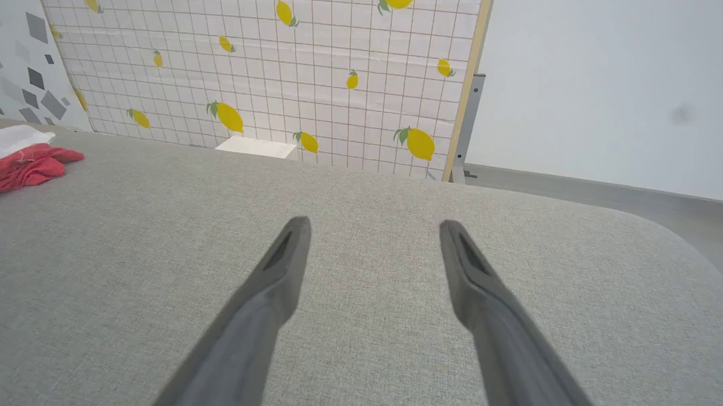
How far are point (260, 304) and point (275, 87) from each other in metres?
0.94

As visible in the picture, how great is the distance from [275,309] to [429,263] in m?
0.24

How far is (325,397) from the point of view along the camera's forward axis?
0.676 feet

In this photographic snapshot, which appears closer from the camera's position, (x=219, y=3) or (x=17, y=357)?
(x=17, y=357)

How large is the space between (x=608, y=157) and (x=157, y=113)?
1.46 m

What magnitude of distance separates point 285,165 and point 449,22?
56.2cm

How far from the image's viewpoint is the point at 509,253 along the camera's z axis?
12.90 inches

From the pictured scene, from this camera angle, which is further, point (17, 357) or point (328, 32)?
point (328, 32)

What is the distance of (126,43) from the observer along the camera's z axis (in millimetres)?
935

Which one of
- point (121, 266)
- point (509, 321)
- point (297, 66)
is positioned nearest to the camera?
point (509, 321)

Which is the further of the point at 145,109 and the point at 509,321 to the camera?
the point at 145,109

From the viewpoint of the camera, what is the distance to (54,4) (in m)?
0.91

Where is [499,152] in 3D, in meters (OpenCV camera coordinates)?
(0.458, -0.168, 1.081)

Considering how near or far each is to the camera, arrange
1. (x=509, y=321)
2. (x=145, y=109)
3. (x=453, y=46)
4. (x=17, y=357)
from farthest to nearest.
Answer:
1. (x=145, y=109)
2. (x=453, y=46)
3. (x=17, y=357)
4. (x=509, y=321)

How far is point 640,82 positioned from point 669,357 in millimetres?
948

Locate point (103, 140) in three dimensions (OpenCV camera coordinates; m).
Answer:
(-0.405, -0.098, 0.502)

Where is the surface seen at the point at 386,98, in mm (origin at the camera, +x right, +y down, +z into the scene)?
(66, -282, 872)

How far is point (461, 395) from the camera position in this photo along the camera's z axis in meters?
0.21

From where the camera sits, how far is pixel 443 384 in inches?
8.49

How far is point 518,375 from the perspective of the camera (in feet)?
0.20

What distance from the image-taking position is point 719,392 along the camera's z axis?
232 millimetres

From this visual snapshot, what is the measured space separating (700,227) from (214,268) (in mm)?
1414

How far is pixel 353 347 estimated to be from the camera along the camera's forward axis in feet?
0.76
